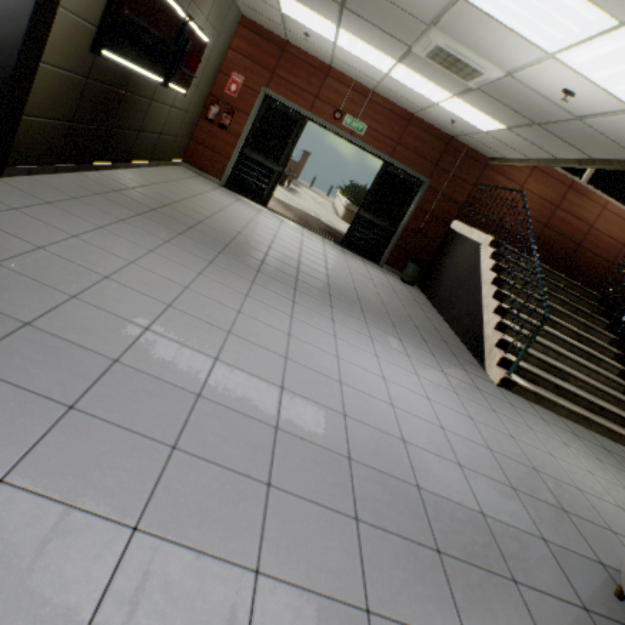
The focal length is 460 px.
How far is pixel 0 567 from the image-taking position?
4.93ft

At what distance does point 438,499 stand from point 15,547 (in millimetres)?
2277

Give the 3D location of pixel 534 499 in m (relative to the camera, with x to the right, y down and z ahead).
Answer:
(1.75, 1.46, 3.58)

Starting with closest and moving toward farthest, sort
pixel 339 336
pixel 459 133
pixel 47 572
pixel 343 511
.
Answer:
pixel 47 572, pixel 343 511, pixel 339 336, pixel 459 133

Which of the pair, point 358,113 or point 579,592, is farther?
point 358,113

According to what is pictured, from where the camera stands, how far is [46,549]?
161 centimetres

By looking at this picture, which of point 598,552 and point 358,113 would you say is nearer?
point 598,552

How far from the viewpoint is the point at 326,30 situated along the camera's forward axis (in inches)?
271

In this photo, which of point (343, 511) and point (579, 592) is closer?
point (343, 511)

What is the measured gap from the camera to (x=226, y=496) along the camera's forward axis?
2.16 meters

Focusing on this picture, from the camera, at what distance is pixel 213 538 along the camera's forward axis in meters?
1.94

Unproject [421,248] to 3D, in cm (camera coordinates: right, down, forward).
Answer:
(257, -154, 1052)

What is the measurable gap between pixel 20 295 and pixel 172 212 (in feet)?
11.6

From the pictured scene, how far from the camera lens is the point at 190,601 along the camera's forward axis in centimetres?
167

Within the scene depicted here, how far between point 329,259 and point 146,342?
574 centimetres

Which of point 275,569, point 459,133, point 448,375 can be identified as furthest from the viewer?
point 459,133

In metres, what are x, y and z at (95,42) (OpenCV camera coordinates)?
(-2.21, -2.77, 4.65)

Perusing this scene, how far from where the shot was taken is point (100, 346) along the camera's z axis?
2.74 m

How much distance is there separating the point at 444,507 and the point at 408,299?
5981mm

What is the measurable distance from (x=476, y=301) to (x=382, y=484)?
570 cm

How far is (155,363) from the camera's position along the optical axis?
284cm

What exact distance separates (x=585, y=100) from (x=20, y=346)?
5258 mm

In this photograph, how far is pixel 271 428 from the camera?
280 centimetres
